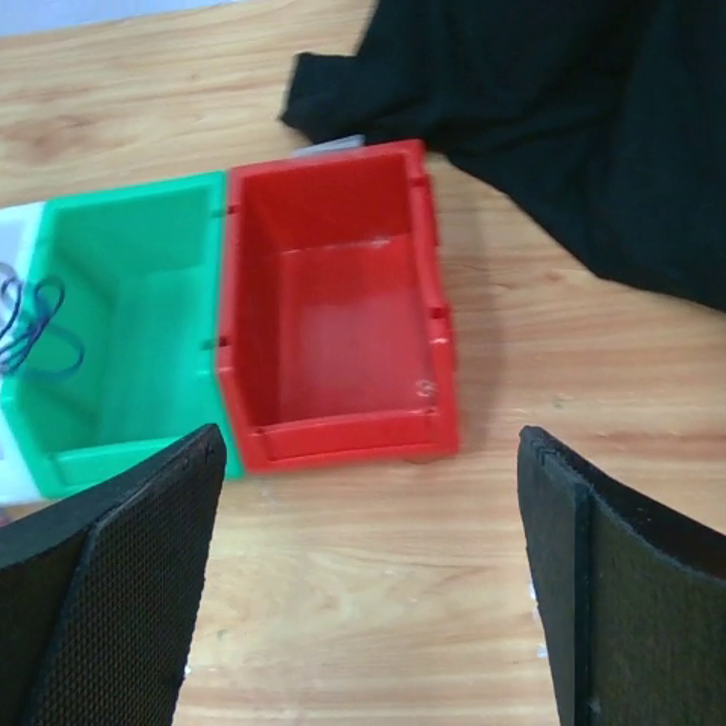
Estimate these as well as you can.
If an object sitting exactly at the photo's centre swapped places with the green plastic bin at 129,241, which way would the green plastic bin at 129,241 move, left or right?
right
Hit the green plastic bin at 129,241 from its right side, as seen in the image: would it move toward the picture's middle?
no
